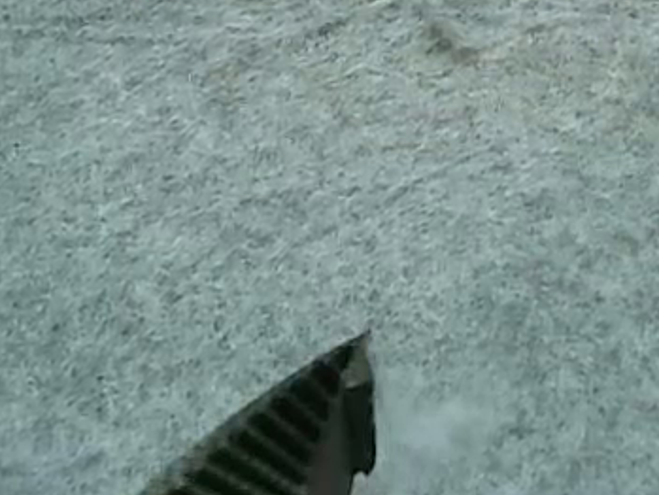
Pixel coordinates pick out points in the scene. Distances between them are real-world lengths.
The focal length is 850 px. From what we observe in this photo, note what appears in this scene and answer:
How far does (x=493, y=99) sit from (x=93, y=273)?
0.331 feet

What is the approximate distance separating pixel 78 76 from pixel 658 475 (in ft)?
0.546

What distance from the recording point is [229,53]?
0.706 feet

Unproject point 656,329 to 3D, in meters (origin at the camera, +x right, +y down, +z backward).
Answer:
(0.066, 0.017, -0.167)

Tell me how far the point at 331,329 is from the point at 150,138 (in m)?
0.068

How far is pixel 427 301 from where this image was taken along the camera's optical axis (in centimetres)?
18.1

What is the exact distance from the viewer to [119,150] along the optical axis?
21.4 centimetres

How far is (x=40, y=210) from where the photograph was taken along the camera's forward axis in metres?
0.214

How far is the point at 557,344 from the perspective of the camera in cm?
17.1

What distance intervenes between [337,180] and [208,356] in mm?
48

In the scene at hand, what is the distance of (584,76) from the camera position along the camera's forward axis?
18.8cm

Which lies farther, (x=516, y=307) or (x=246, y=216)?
(x=246, y=216)

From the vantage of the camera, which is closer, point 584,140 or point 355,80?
point 584,140

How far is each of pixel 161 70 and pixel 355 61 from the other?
1.97 inches

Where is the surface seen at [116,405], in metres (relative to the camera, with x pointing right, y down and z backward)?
(-0.046, 0.034, -0.193)

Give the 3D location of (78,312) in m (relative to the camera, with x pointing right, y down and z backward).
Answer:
(-0.057, 0.015, -0.203)

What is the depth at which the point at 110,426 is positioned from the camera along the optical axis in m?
0.192

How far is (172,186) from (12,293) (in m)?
0.044

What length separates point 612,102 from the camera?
0.184m

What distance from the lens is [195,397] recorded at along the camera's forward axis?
7.44 inches
